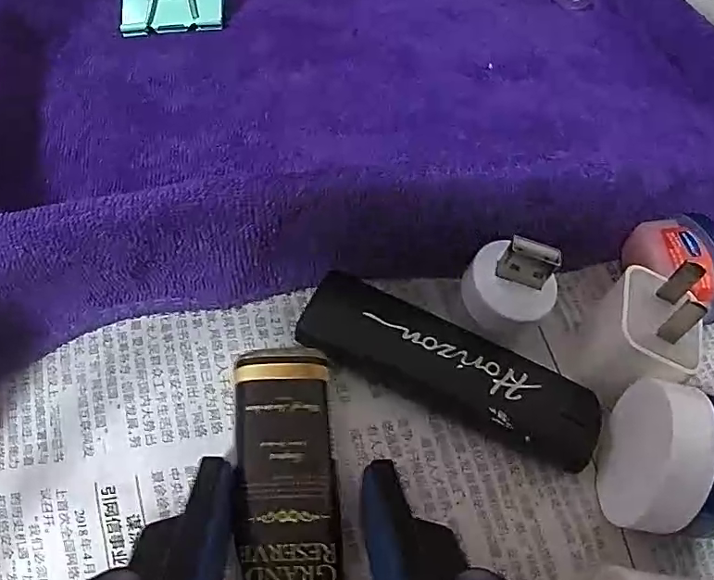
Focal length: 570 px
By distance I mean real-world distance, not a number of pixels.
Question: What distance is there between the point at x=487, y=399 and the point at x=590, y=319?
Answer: 0.042m.

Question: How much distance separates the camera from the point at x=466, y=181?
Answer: 0.129m.

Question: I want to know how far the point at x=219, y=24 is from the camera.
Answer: 0.206m.

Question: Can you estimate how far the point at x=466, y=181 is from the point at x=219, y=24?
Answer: 0.137m.

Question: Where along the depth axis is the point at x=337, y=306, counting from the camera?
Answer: 0.137m.

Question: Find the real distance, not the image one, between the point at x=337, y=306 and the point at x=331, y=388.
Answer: 0.020m.

